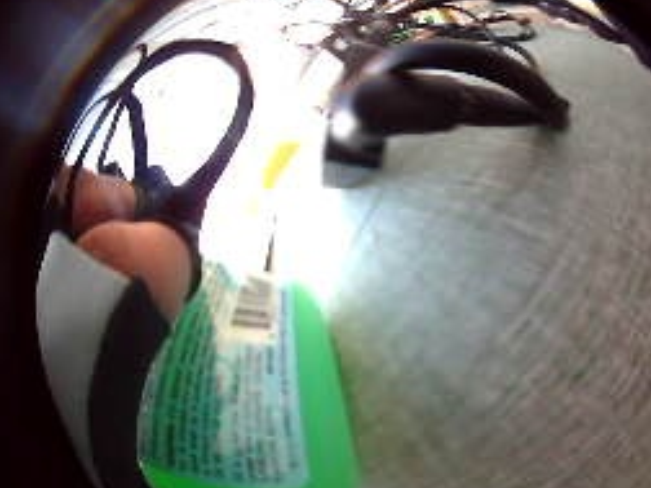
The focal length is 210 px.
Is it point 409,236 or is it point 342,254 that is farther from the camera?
point 342,254

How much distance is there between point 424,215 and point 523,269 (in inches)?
1.53

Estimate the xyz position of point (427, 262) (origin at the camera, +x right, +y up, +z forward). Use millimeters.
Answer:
(30, -5, 57)

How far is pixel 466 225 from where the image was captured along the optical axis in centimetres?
4.8

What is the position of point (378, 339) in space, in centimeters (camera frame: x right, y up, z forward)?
(1.6, -3.0, 6.1)

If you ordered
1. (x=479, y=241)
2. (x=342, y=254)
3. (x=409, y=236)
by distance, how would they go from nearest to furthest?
(x=479, y=241) → (x=409, y=236) → (x=342, y=254)

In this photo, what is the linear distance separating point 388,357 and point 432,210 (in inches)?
1.92

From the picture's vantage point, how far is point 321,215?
155 mm

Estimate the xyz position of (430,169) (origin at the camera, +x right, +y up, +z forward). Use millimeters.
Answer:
(38, 30, 72)

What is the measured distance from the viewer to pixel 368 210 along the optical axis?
0.100 m

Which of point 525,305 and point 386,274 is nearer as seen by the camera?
point 525,305

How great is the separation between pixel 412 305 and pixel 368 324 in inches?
0.76

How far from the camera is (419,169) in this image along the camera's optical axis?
0.078 meters

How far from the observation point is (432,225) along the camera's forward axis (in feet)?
0.197

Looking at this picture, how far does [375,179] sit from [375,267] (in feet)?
0.174

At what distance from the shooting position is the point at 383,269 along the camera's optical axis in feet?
0.241

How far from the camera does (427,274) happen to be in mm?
55

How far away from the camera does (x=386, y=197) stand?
0.091m

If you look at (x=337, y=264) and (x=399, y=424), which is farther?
(x=337, y=264)

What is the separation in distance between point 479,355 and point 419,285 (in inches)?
1.07

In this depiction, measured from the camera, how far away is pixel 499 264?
3.5cm

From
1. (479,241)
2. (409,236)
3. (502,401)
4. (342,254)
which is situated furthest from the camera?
(342,254)
